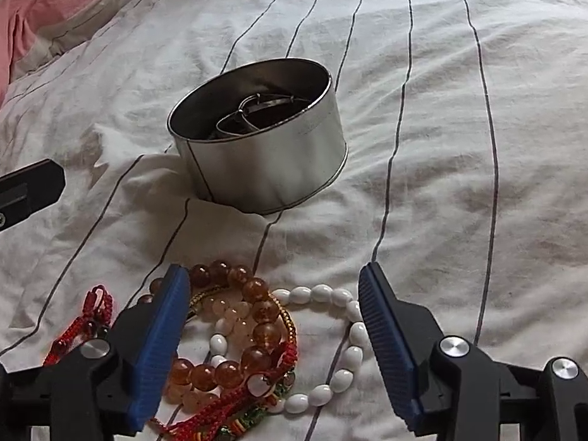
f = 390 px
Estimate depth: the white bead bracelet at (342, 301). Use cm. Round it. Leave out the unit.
16
